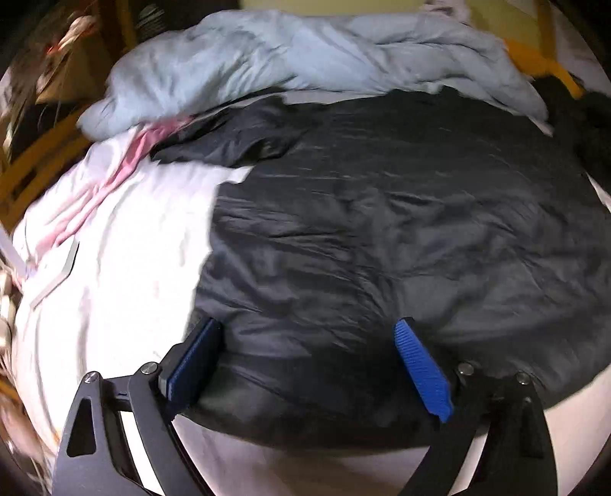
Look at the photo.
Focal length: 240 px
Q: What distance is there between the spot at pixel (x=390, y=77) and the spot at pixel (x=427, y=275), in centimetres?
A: 53.7
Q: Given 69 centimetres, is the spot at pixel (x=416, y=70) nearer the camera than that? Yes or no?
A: yes
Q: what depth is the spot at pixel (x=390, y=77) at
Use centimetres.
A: 40.5
